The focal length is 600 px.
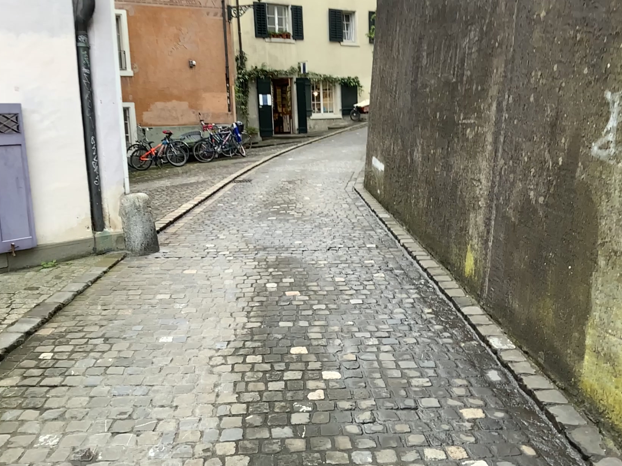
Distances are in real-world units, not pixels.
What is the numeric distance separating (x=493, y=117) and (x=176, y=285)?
8.24 feet

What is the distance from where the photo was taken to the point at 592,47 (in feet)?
8.71

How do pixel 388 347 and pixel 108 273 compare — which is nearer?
pixel 388 347

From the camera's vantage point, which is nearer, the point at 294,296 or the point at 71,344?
the point at 71,344

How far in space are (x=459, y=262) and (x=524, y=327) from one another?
1176 mm

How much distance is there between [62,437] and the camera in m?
2.54

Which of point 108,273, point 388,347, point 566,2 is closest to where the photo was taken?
point 566,2

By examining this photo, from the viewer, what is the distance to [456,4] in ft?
15.1

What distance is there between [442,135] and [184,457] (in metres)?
3.37

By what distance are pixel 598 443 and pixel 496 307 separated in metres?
1.29

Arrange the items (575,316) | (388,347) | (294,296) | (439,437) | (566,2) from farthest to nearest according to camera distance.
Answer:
(294,296) > (388,347) > (566,2) > (575,316) > (439,437)

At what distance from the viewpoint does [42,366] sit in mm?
3170

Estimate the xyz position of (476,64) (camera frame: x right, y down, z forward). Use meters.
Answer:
(1.13, -1.16, 4.13)

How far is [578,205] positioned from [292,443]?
164cm

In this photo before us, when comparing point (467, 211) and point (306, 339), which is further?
point (467, 211)

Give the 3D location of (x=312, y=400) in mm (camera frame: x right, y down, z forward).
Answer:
(4, 784, 2830)

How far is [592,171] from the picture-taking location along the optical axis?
2.63 m

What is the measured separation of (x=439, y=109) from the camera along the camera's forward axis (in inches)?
195

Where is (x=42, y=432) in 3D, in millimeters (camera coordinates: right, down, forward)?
(-1144, 851, 2576)

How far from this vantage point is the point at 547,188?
3052 millimetres

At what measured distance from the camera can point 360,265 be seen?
4902mm

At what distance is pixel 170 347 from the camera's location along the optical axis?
3.41m

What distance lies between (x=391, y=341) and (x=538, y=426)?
1.05 meters
